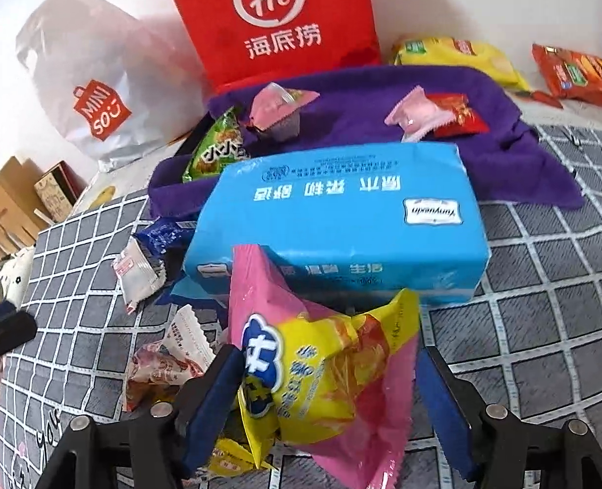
Operator: How long would a straight line from the tissue box at (339, 217) to the pink-yellow pack at (324, 379) be, in cm? Roughly is fine.
Robot: 8 centimetres
Operator: If I drew a straight line from pixel (391, 383) to pixel (384, 458), how long would it be, in cm? Roughly is fine.
Robot: 4 centimetres
Operator: Would you say pixel (401, 291) is behind the pink-yellow pack at (324, 379), depth-wise, from the camera's view? (yes/no)
Robot: yes
